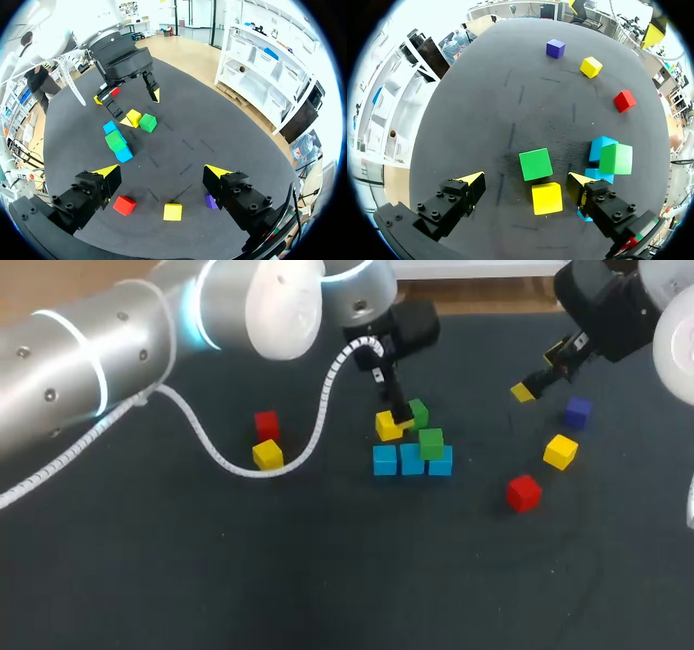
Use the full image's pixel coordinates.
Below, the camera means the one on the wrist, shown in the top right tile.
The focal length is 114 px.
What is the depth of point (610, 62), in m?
0.200
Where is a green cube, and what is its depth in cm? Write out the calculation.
Position in the image: (535, 164)
Endpoints: (533, 150), (538, 178)
Span in pixels = sqrt((538 - 533)^2 + (178 - 150)^2) = 28 px
True span: about 3.0 cm
Distance = focal length * true span / span in pixels = 114 * 3.0 / 28 = 12.2 cm
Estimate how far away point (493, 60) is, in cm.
20.6
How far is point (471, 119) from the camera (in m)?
0.165
